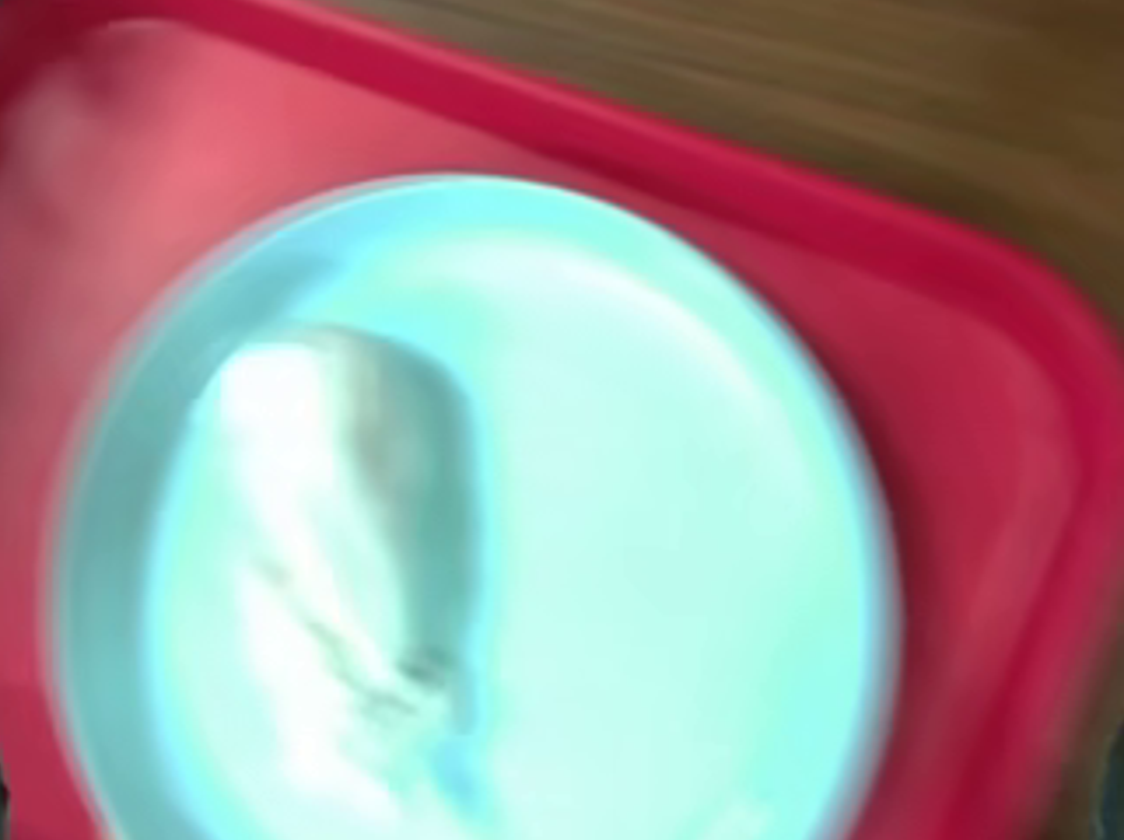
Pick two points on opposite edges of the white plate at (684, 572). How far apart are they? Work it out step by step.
Physical span ~ 18.7 cm
Opposite edges: (54, 582), (891, 582)
Apparent span = 891 - 54 = 837 px
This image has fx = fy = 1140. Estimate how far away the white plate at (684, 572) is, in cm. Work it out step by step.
Depth = focal length * physical span / apparent span = 1140 * 18.7 / 837 = 25.5 cm
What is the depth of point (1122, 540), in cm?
22.7
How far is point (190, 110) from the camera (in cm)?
29.0
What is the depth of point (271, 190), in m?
0.284
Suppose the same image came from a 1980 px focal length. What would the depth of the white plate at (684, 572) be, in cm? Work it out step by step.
Depth = focal length * physical span / apparent span = 1980 * 18.7 / 837 = 44.2 cm
